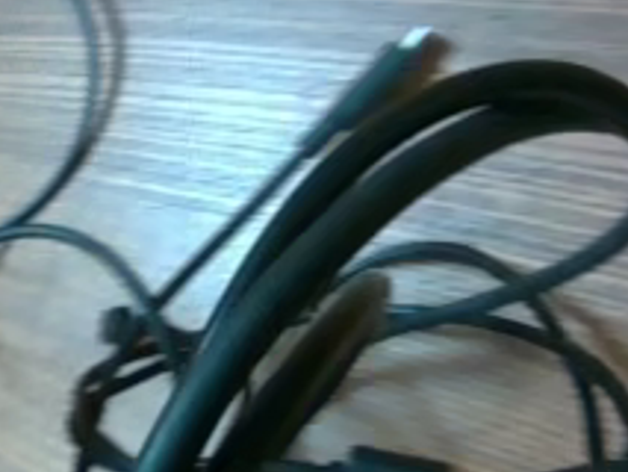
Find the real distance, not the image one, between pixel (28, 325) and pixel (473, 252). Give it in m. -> 0.140 metres
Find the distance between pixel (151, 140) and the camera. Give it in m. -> 0.286 metres
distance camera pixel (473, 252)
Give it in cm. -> 23.2 centimetres
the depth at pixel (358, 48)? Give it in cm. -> 26.1 centimetres
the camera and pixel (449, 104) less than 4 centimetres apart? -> no
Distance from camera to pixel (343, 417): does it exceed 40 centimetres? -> no
